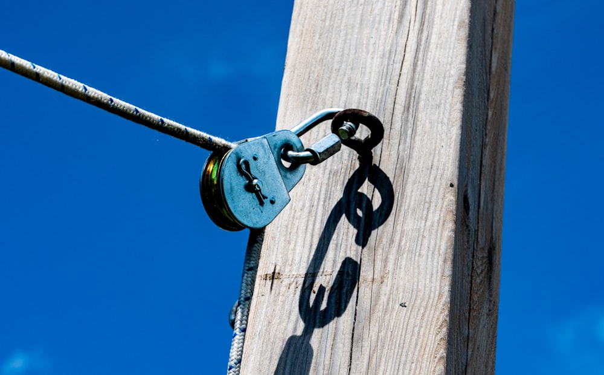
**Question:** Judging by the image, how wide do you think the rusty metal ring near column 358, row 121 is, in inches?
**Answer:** 1.3 inches

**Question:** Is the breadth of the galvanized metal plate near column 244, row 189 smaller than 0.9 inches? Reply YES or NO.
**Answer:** NO

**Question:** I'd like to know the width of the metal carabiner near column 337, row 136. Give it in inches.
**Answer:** 1.1 inches

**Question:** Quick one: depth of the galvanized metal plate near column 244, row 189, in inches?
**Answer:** 32.0 inches

